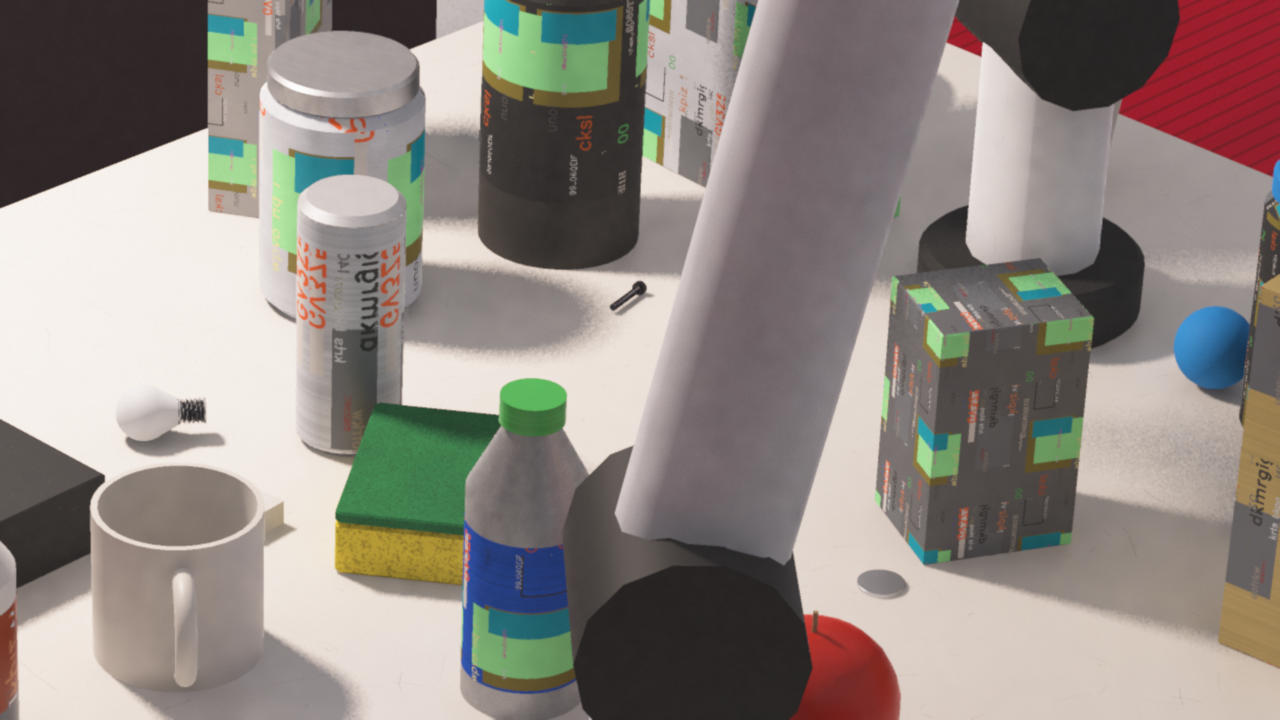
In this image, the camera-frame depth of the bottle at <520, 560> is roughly 2.06m.
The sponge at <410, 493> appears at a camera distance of 2.21m.
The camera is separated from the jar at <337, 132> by 2.36m.
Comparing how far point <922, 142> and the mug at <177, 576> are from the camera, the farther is point <922, 142>.
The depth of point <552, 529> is 2.05m.
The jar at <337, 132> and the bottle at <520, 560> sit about 0.38m from each other.
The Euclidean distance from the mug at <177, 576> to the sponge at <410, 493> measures 0.17m.
